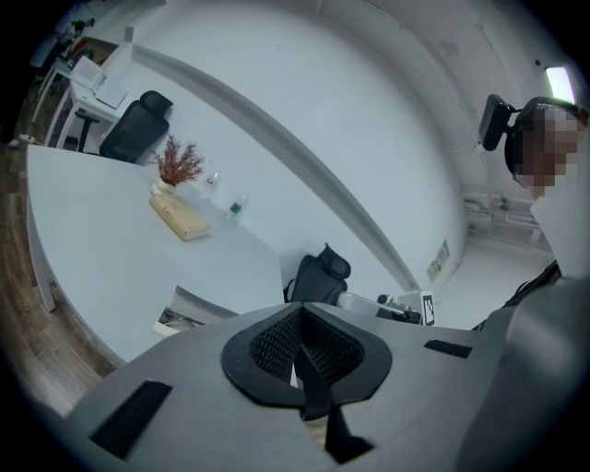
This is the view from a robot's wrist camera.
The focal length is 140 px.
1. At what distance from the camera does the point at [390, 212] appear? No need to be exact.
Estimated at 107 cm.
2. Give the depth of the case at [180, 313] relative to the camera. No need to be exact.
Estimated at 20 cm.
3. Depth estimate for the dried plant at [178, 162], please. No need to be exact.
It's roughly 41 cm from the lens.
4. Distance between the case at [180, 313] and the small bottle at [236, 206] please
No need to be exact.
Around 84 cm.
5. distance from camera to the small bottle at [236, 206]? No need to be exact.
I'd say 93 cm.
